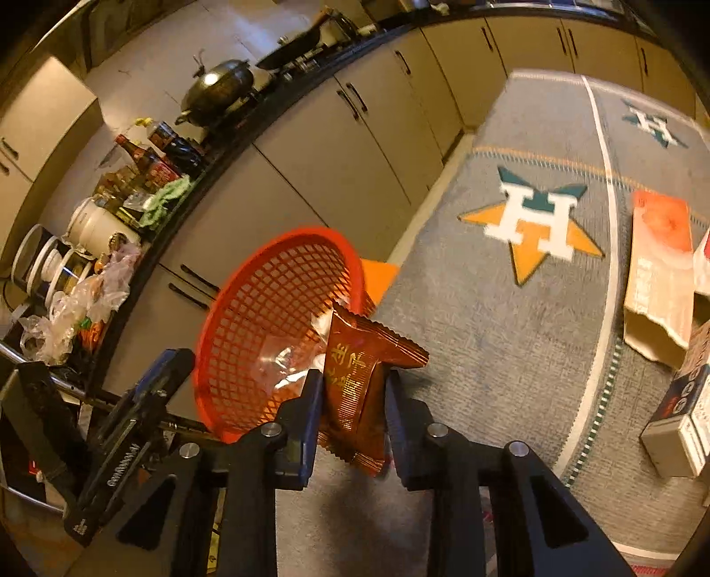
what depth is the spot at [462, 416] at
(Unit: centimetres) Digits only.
11.8
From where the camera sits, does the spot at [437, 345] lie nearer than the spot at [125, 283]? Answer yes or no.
yes
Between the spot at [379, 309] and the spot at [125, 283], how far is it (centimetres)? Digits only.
61.6
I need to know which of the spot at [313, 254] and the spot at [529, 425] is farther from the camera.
spot at [313, 254]
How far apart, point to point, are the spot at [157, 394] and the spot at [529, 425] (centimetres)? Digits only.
21.3
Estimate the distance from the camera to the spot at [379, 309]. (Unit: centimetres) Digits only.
17.1
